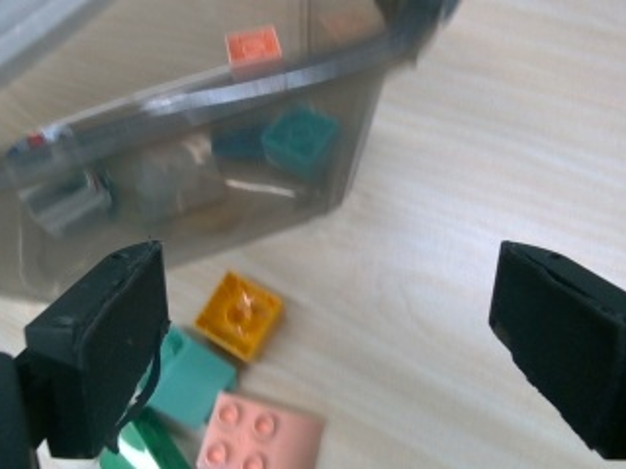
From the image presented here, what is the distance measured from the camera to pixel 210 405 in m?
0.188

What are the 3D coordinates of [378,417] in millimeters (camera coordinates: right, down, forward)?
(30, 85, 198)

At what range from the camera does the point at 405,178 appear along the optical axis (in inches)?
9.77

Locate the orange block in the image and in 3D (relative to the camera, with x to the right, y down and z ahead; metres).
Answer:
(241, 315), at (-0.034, 0.039, 0.202)

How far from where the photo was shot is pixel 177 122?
110mm

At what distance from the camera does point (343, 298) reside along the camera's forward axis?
221 millimetres

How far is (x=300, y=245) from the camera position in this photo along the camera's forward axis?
23.4 centimetres

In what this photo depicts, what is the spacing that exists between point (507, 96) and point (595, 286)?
227 millimetres

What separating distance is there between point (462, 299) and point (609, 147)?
13.1cm

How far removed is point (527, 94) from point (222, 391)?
0.249 m

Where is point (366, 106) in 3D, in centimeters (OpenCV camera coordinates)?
(1.9, -4.7, 15.6)

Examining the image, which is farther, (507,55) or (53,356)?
(507,55)

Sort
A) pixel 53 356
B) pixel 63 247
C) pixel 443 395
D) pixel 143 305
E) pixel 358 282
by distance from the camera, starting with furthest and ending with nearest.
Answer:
pixel 358 282 > pixel 443 395 > pixel 63 247 > pixel 143 305 > pixel 53 356

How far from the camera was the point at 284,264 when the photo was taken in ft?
0.752

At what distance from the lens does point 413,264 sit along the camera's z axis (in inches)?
8.94

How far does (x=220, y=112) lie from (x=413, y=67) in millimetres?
207

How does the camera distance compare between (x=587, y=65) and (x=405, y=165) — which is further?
(x=587, y=65)

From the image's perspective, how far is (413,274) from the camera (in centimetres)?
22.5
